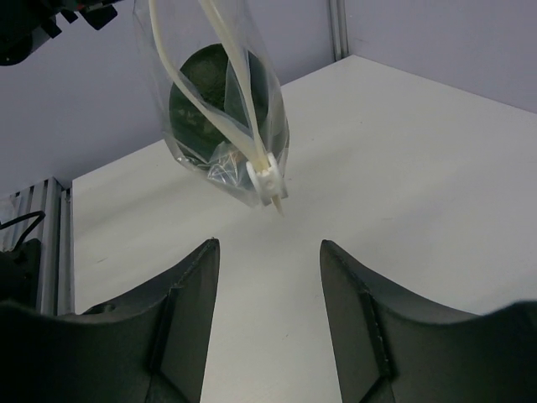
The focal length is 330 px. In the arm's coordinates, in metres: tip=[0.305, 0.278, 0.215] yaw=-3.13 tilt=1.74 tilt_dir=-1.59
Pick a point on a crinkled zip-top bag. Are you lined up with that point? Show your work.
Crinkled zip-top bag: at (214, 172)
Spot straight below the gripper: below the image
Offset right in the image ≈ -0.018 m
Offset up in the image ≈ 0.021 m
Image right, in the arm's axes = (cos(yaw), sin(yaw)) = (cos(-3.13), sin(-3.13)) = (-1.000, -0.012)
Image up, in the arm's axes = (-sin(yaw), cos(yaw)) = (0.012, -1.000)
Move = offset right × image right + offset up × image up = -0.018 × (-1.000, -0.012) + 0.021 × (0.012, -1.000) = (0.018, -0.021) m
Target = tip + move = (0.305, 0.278) + (0.018, -0.021) = (0.323, 0.257) m
Length of the move = √(0.018² + (-0.021)²) = 0.028 m
Lined up (within 0.02 m)? 0.028 ≥ 0.02, so no
